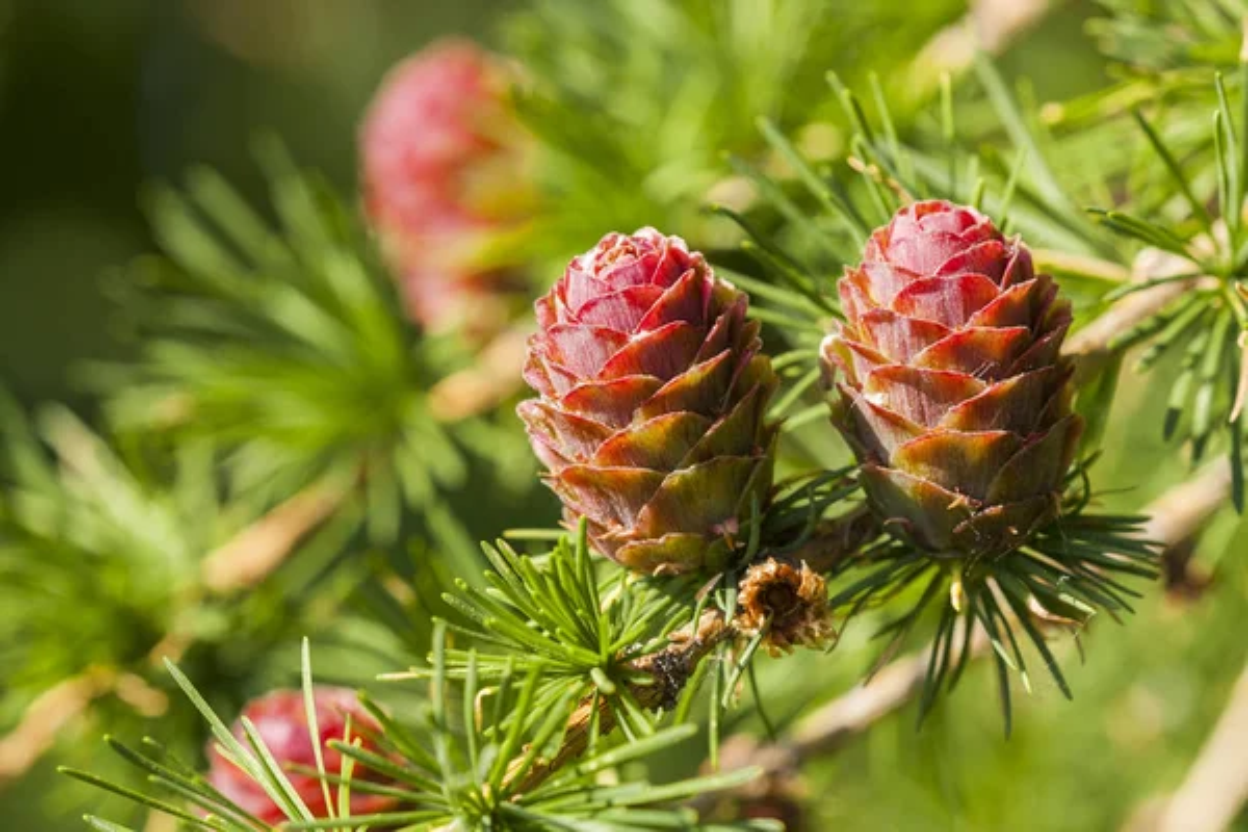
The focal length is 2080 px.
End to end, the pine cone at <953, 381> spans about 2.9 centimeters.
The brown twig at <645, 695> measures 0.4 centimeters across.
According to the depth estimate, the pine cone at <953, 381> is 17.0 centimeters from the camera.
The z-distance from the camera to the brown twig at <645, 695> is 17.2 centimeters.
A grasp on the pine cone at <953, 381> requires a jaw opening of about 1.9 centimeters.
